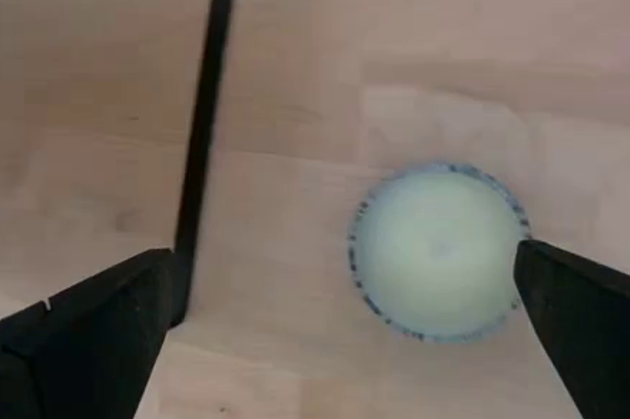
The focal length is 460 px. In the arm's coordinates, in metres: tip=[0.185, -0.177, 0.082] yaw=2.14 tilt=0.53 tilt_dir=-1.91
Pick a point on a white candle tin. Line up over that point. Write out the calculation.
White candle tin: pixel (438, 250)
Spot straight below the gripper: (386, 242)
Error right in the picture: about 0.017 m
Error up in the picture: about -0.003 m
Picture right, in the arm's axes = (cos(yaw), sin(yaw)) = (cos(2.14), sin(2.14)) = (-0.539, 0.842)
Picture up, in the arm's axes = (-sin(yaw), cos(yaw)) = (-0.842, -0.539)
Move = error right * picture right + error up * picture up = 0.017 * (-0.539, 0.842) + (-0.003) * (-0.842, -0.539) = (-0.007, 0.016) m
Goal = tip + move = (0.185, -0.177) + (-0.007, 0.016) = (0.178, -0.161) m
Distance to move = sqrt((-0.007)^2 + 0.016^2) = 0.017 m
Lined up before moving (within 0.02 m)? 0.017 < 0.02, so yes
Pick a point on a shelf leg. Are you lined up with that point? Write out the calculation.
Shelf leg: pixel (205, 107)
Spot straight below the gripper: (386, 242)
Error right in the picture: about -0.092 m
Error up in the picture: about 0.059 m
Picture right, in the arm's axes = (cos(yaw), sin(yaw)) = (cos(2.14), sin(2.14)) = (-0.539, 0.842)
Picture up, in the arm's axes = (-sin(yaw), cos(yaw)) = (-0.842, -0.539)
Move = error right * picture right + error up * picture up = -0.092 * (-0.539, 0.842) + 0.059 * (-0.842, -0.539) = (0.000, -0.109) m
Goal = tip + move = (0.185, -0.177) + (0.000, -0.109) = (0.185, -0.286) m
Distance to move = sqrt(0.000^2 + (-0.109)^2) = 0.109 m
Lined up (within 0.02 m)? 0.109 >= 0.02, so no
